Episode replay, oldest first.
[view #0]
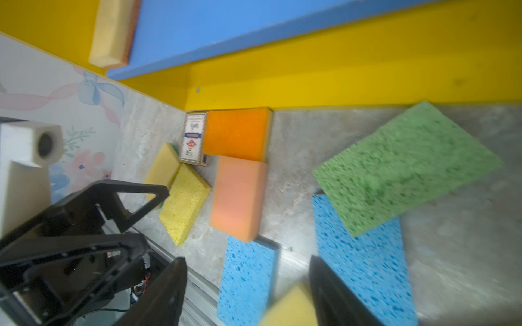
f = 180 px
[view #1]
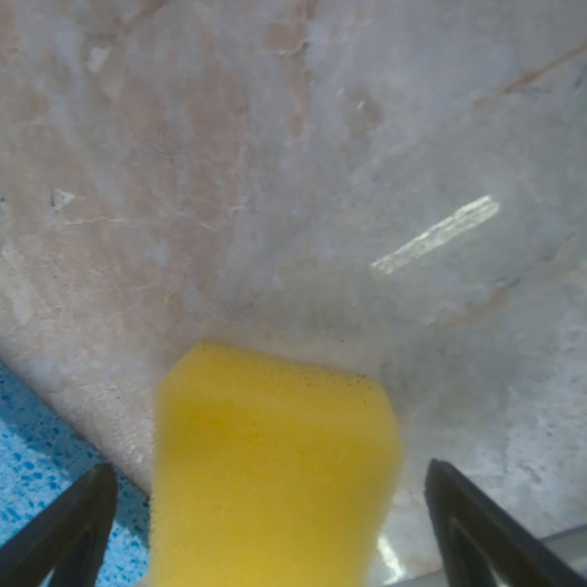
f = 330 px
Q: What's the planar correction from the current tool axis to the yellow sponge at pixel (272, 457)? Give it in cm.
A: 0.2 right and 0.9 up
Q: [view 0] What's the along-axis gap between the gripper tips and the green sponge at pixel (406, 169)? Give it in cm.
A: 7.5
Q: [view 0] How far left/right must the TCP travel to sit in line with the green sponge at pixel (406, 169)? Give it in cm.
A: 14.0 right
